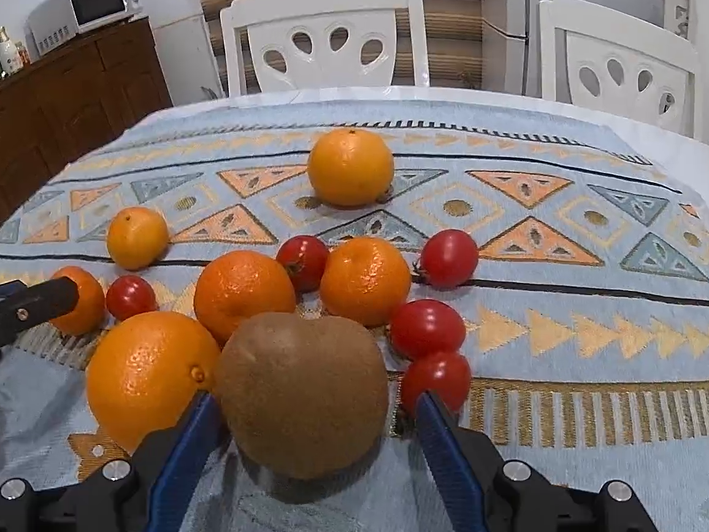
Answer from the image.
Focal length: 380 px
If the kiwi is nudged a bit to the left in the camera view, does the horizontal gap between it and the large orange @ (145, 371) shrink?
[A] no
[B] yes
B
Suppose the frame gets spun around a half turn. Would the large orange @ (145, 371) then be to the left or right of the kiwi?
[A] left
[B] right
B
